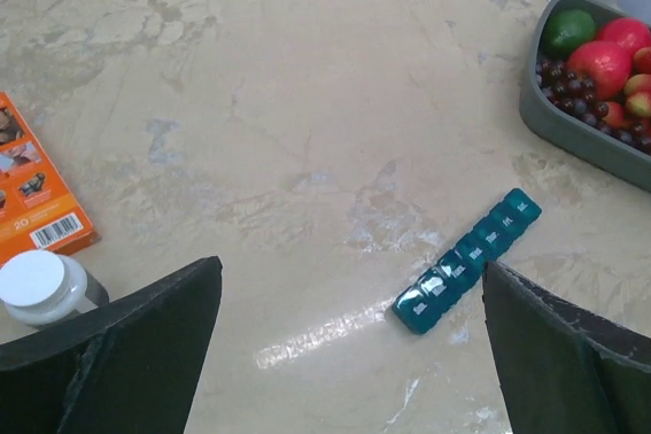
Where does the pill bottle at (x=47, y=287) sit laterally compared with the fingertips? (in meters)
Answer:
0.206 meters left
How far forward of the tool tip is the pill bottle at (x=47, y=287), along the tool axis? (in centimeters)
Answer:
6.8 centimeters
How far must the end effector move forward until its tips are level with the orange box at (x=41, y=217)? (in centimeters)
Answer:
15.3 centimeters
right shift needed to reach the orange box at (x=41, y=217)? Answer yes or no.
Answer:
no
